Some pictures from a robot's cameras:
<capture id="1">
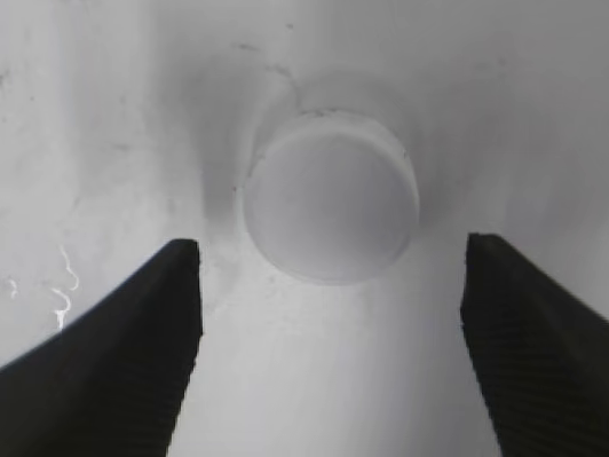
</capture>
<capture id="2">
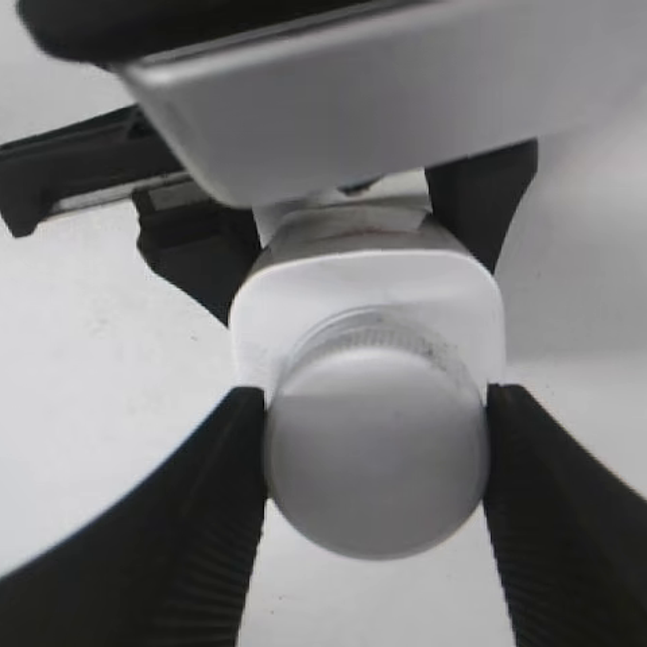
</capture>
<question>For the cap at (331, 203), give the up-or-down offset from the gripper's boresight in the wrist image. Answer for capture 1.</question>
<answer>up: 1.5 cm</answer>
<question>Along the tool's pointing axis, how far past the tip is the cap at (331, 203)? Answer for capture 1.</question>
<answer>0.7 cm</answer>
